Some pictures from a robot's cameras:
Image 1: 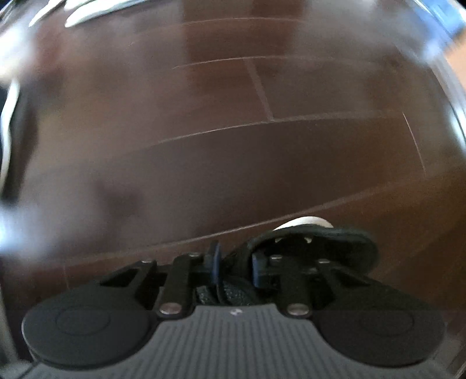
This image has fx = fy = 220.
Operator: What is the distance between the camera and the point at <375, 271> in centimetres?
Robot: 26.2
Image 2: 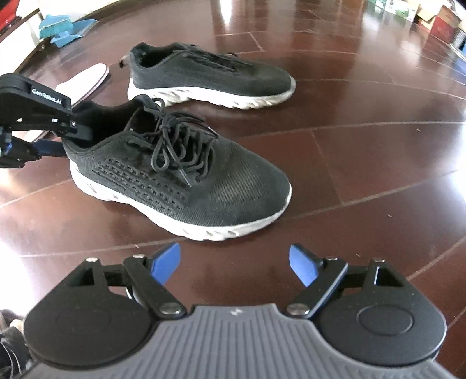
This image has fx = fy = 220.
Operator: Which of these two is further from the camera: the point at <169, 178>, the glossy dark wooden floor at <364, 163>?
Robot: glossy dark wooden floor at <364, 163>
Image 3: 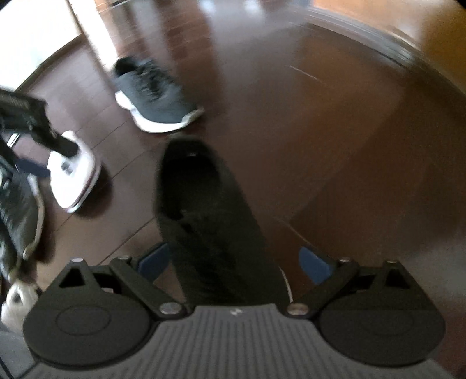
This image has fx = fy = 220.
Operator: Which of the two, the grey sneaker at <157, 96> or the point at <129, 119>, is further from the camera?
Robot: point at <129, 119>
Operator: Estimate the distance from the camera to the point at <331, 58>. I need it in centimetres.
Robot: 41.9
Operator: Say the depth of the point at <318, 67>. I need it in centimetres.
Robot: 39.7
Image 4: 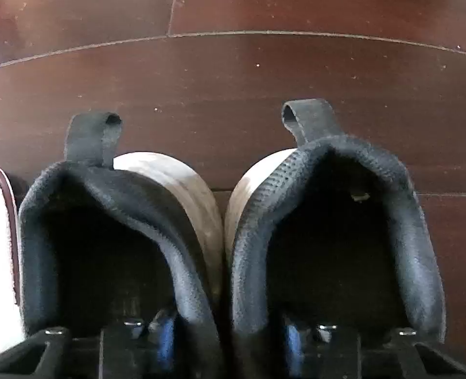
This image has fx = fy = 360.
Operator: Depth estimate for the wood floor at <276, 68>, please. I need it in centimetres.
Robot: 30.3
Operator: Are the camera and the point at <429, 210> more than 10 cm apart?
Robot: Yes.
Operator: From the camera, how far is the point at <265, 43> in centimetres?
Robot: 31.2
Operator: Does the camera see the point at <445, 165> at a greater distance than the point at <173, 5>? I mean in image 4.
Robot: No.
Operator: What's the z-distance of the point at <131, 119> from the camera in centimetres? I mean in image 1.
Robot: 25.7
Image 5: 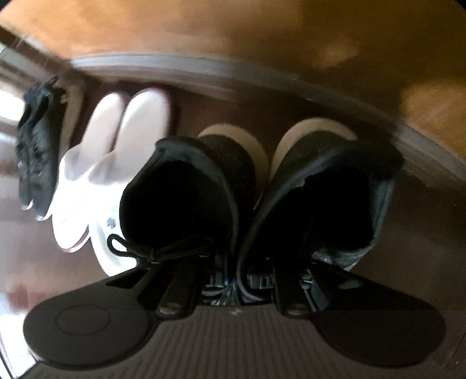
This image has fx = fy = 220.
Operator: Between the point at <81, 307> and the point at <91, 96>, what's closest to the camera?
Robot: point at <81, 307>
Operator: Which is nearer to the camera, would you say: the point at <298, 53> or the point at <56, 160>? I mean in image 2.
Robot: point at <56, 160>
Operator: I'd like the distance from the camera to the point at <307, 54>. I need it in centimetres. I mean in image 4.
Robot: 30.6
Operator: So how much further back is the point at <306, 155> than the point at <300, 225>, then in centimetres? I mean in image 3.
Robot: 4.1
